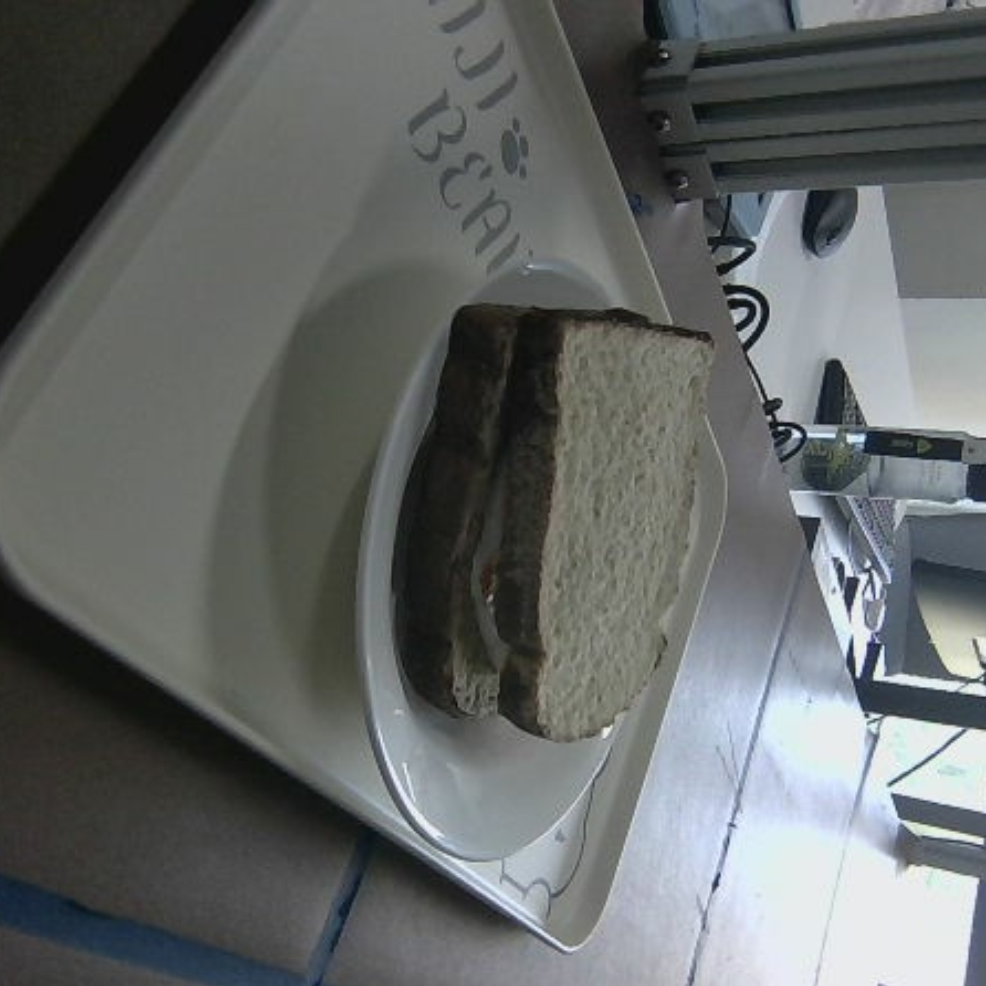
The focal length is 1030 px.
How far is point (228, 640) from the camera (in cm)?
28.0
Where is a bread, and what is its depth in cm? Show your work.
Pixel: (591, 429)
Edges: (512, 719), (594, 312)
Apparent size = sqrt((594 - 512)^2 + (719 - 312)^2) = 415 px
Real size: about 13.2 cm
Distance = focal length * real size / apparent size = 1030 * 13.2 / 415 = 32.8 cm
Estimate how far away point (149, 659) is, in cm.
24.3
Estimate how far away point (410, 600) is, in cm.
33.4
